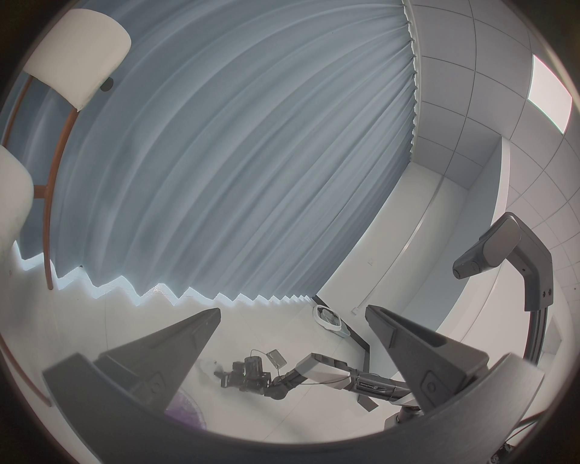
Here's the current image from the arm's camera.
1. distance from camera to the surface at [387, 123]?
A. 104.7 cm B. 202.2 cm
A
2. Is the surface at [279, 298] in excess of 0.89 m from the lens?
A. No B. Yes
B
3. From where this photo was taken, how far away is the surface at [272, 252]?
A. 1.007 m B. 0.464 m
A
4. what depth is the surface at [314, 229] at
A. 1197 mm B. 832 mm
A
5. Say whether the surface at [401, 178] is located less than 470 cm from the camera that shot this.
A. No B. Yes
B
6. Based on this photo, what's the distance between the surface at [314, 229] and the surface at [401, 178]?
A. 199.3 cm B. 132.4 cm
A
